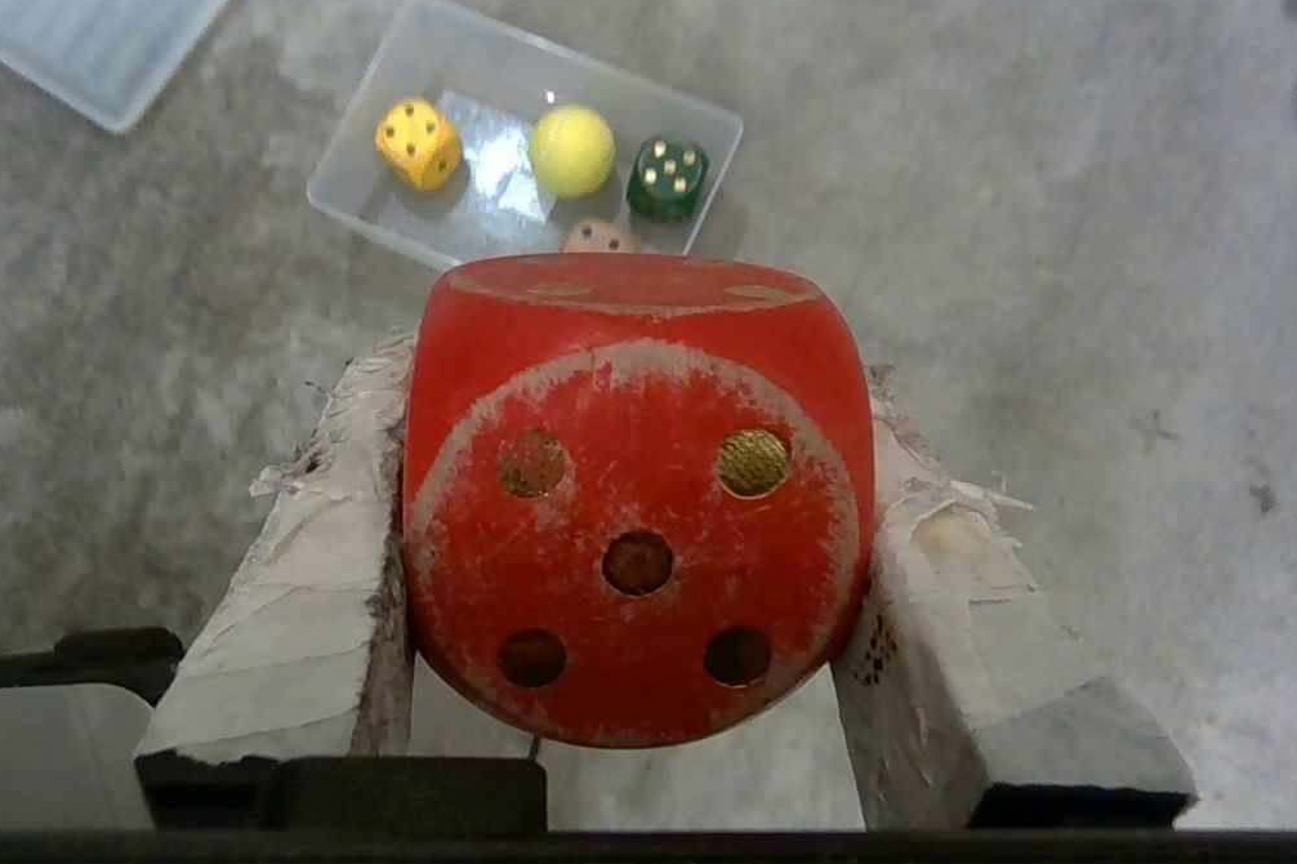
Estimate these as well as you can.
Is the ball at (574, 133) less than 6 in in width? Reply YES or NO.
YES
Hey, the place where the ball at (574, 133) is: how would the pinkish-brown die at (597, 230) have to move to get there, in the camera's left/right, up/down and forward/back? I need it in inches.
left 0.6 in / up 2.7 in / forward 0.1 in
